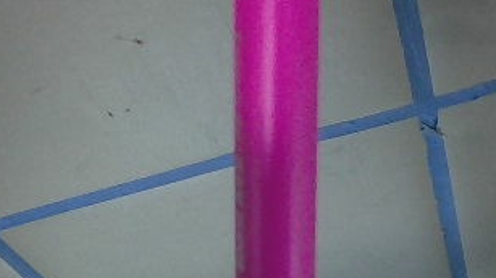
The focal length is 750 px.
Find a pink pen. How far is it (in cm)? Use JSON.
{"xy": [278, 113], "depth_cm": 12.5}
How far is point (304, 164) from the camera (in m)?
0.131
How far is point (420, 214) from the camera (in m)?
0.430
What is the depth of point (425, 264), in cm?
47.4
